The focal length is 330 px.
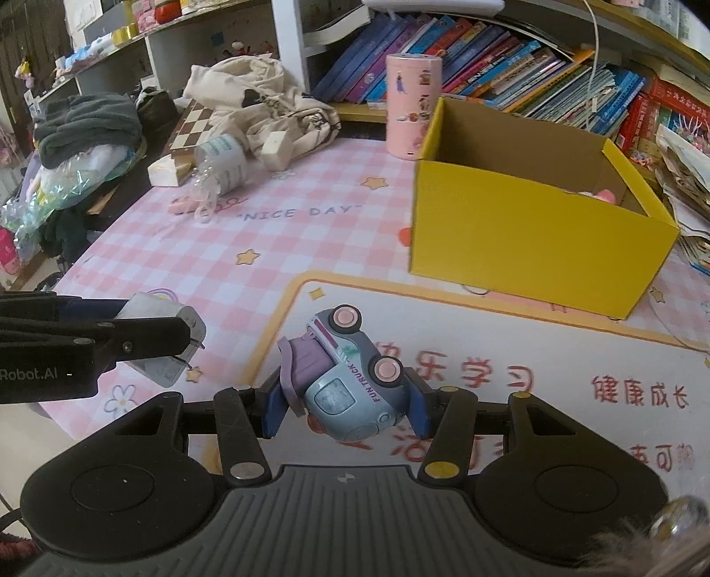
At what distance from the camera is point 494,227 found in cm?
24.1

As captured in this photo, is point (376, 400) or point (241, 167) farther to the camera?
point (241, 167)

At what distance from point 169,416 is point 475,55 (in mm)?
642

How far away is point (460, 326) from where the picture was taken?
10.53 inches

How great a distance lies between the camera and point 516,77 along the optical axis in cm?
43.6

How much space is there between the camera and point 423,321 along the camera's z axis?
0.274 meters

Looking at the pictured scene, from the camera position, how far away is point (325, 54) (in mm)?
532

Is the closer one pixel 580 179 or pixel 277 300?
pixel 277 300

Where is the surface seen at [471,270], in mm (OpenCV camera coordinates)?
(115, -22, 283)

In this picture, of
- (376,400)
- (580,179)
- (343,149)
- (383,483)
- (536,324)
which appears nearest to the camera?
(383,483)

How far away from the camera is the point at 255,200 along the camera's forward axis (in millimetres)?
425

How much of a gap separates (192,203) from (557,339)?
1.505ft

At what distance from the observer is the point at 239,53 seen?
54.5 cm

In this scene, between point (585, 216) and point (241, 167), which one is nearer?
point (585, 216)

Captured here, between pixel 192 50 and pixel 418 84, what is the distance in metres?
0.710

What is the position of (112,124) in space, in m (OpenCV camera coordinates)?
(-0.414, -0.309, 0.431)

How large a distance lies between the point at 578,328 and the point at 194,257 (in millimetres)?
413

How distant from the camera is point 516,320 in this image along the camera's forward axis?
10.45 inches

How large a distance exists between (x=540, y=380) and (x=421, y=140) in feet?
1.227

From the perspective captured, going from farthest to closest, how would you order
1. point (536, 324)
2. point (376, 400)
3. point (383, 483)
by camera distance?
point (536, 324) → point (376, 400) → point (383, 483)

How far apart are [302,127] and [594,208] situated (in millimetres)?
478

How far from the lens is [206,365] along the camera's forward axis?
25.9cm

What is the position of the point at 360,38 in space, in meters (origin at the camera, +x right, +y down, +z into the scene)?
(0.033, -0.477, 0.481)
